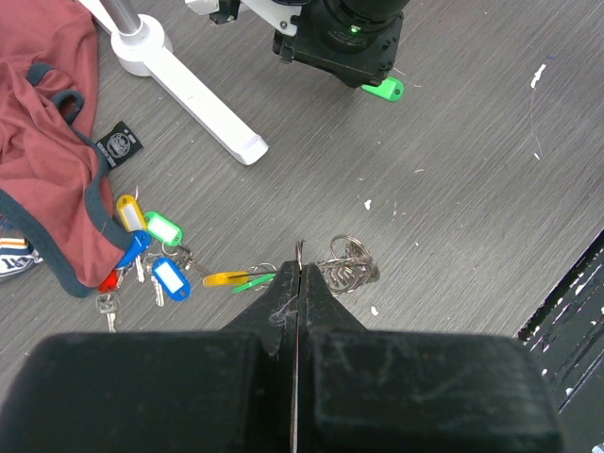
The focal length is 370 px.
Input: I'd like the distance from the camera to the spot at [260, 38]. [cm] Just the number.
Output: 41.0
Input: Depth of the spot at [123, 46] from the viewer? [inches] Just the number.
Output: 14.8
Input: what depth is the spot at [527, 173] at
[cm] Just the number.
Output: 37.9
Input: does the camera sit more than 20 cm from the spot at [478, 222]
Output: yes
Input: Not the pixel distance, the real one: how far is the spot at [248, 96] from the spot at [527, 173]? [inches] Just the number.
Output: 12.0
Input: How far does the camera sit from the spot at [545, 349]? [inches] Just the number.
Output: 13.8
